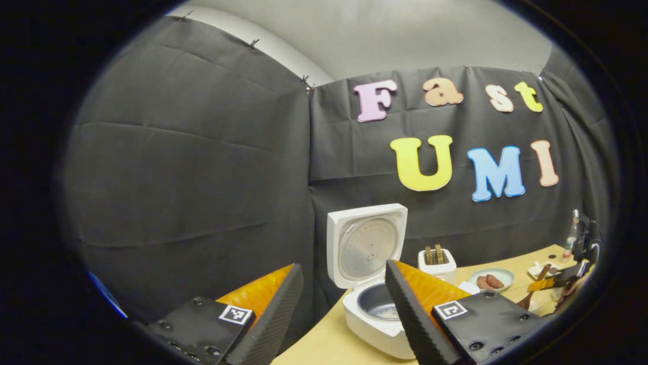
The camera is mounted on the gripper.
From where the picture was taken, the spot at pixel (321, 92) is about 134.2 cm away.
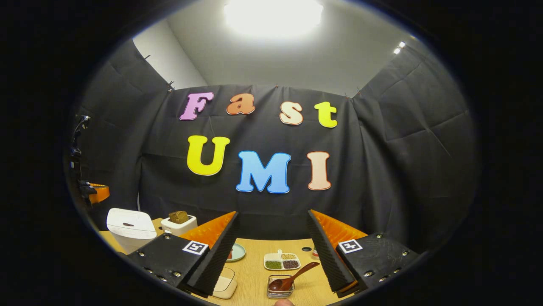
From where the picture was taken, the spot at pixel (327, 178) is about 88.6 cm away.
